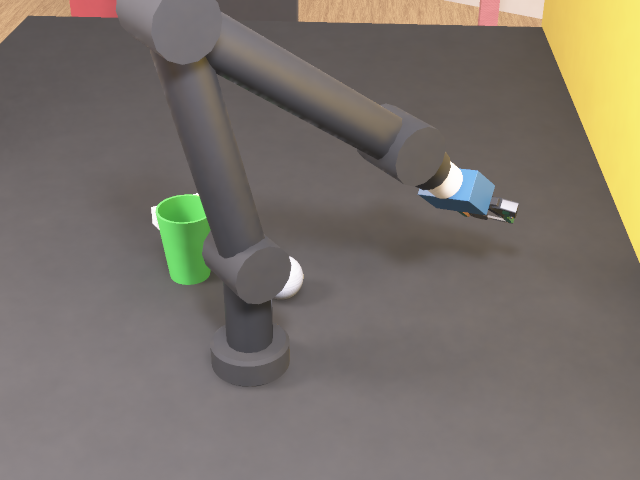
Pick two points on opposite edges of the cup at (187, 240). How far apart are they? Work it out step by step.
Real span ~ 11.3 cm
Edges: (177, 196), (197, 283)
Apparent span = sqrt((197 - 177)**2 + (283 - 196)**2) = 89 px
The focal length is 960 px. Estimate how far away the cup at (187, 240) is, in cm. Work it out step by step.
Depth = focal length * real span / apparent span = 960 * 11.3 / 89 = 121.9 cm
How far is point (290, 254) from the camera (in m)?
1.28
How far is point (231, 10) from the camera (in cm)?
269.6
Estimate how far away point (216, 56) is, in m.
0.85
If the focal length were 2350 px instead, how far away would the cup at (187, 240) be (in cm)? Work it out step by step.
Depth = focal length * real span / apparent span = 2350 * 11.3 / 89 = 298.4 cm
